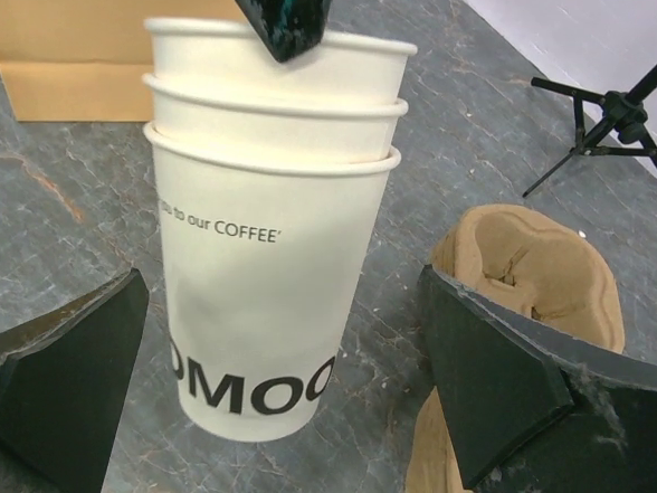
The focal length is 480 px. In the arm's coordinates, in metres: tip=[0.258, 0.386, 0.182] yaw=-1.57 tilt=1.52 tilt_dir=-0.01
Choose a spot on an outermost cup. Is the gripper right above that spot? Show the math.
Outermost cup: at (266, 225)
Going straight down, the gripper lands at: (280, 280)
Gap right in the image ≈ -0.008 m
Gap up in the image ≈ 0.009 m
Image right, in the arm's axes = (cos(yaw), sin(yaw)) = (cos(-1.57), sin(-1.57)) = (0.001, -1.000)
Image up, in the arm's axes = (-sin(yaw), cos(yaw)) = (1.000, 0.001)
Move = gap right · image right + gap up · image up = -0.008 · (0.001, -1.000) + 0.009 · (1.000, 0.001) = (0.009, 0.008) m
Goal = tip + move = (0.258, 0.386) + (0.009, 0.008) = (0.267, 0.394) m
Distance to move = √(0.009² + 0.008²) = 0.012 m
Lined up (within 0.02 m)? 0.012 < 0.02, so yes
